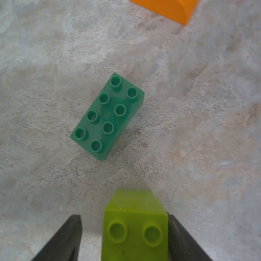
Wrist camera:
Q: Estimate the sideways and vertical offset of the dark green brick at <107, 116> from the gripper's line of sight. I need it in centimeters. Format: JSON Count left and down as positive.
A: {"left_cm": 1.2, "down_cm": -5.1}
